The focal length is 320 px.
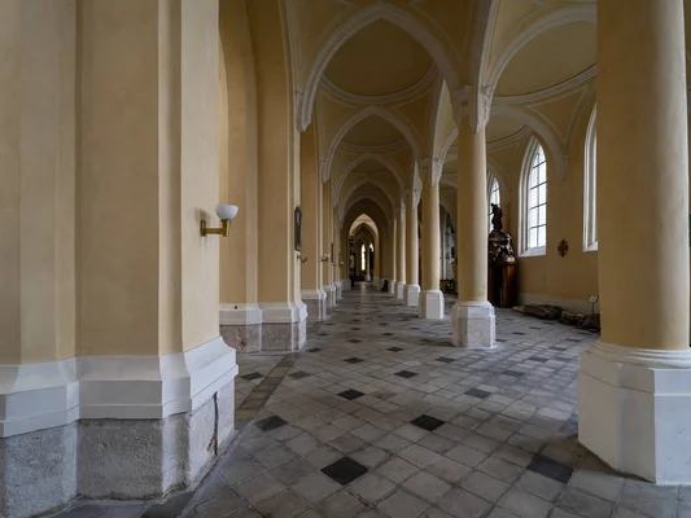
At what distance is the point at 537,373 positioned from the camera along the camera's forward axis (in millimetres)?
3964

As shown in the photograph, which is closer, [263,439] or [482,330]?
[263,439]

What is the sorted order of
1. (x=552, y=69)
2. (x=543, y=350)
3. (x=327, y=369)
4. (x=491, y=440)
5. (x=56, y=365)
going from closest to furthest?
(x=56, y=365), (x=491, y=440), (x=327, y=369), (x=543, y=350), (x=552, y=69)

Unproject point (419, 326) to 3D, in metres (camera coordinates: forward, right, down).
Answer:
(7.59, 1.78, 1.62)

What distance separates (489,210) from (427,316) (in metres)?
8.55

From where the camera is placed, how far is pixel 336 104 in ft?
32.1

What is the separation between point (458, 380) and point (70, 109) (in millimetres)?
4165

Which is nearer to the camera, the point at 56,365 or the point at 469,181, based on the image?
the point at 56,365

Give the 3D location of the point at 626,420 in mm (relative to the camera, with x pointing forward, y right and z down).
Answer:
(1934, 1760, 1007)

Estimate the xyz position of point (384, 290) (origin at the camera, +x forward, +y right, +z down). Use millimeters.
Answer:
(20795, 2582, 2057)

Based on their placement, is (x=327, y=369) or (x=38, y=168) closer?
(x=38, y=168)

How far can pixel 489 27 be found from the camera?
211 inches

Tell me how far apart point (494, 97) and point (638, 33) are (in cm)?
779

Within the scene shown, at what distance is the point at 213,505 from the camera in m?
1.76

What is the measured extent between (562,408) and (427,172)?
7501 millimetres

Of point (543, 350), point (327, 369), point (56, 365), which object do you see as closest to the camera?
point (56, 365)

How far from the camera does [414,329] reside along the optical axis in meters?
7.25

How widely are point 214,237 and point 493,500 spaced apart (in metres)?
2.43

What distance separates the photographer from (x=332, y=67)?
8523 millimetres

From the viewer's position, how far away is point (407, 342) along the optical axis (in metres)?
5.92

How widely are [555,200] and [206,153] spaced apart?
10393mm

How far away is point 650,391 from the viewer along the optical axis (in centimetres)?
187

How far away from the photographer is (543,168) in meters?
10.7
